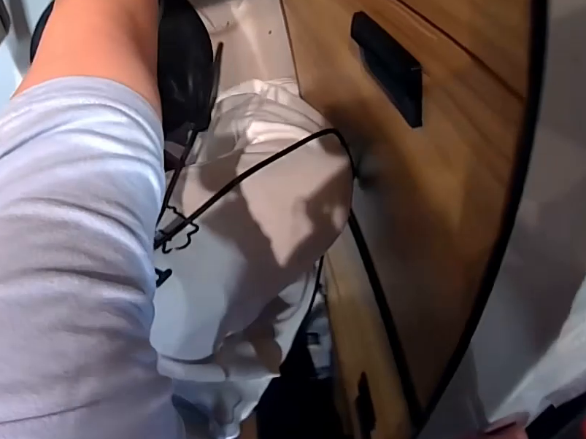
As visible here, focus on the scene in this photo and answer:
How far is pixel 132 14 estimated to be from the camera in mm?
242

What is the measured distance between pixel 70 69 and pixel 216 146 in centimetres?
32.9

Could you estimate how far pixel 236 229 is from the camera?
1.227 ft

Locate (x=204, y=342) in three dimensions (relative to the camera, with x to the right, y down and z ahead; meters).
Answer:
(-0.075, 0.115, 0.400)

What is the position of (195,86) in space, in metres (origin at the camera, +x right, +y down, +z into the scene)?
(-0.192, -0.267, 0.858)

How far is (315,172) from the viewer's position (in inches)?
16.38

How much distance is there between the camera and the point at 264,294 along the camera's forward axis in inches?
16.23

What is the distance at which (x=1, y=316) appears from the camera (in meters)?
0.107

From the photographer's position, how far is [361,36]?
34.9 centimetres

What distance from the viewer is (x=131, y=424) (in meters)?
0.118

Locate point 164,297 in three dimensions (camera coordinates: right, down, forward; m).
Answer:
(-0.098, 0.064, 0.344)

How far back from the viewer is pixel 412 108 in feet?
1.005

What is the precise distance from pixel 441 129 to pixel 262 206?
174 millimetres

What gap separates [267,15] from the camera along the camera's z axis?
0.826 metres
